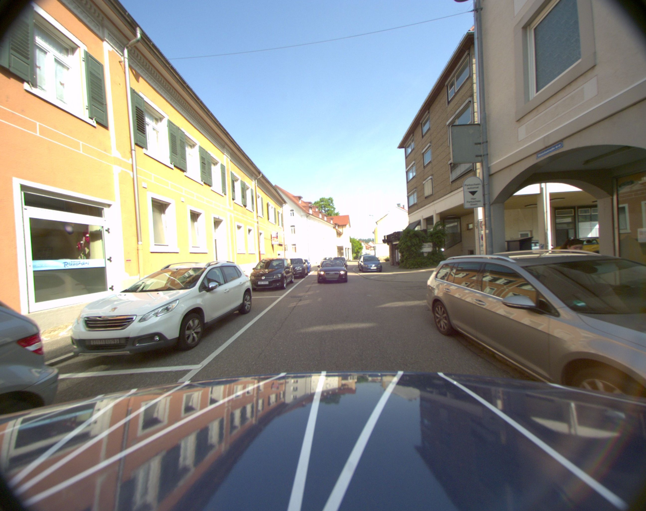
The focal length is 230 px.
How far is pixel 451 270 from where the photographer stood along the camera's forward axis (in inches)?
165

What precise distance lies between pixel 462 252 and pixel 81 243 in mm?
27059

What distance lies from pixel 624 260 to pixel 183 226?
13.8m

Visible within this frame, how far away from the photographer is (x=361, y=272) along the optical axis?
2192 cm

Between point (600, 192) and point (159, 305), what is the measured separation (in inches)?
408

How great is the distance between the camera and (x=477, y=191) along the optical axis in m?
5.97

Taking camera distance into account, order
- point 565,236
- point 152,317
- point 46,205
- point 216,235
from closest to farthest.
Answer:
point 152,317
point 46,205
point 216,235
point 565,236

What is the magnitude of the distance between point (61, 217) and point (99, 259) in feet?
5.93

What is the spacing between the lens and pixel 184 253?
9177 mm

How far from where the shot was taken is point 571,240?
65.8 ft

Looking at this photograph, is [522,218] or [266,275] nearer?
[266,275]

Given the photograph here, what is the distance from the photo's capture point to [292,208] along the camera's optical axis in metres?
39.1

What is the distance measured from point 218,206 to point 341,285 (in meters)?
7.94

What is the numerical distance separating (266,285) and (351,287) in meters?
4.38

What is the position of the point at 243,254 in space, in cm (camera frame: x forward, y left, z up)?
(1526, 543, 21)

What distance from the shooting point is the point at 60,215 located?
6.07 m

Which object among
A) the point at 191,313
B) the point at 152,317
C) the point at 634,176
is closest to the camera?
the point at 152,317

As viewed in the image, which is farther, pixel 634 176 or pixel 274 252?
pixel 274 252

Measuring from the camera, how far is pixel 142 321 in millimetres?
3413

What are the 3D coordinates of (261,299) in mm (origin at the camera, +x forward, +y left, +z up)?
(9601, 2678, -1755)

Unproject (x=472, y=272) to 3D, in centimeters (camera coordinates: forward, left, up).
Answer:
(354, -231, -22)

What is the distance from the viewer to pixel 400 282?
13.1 meters
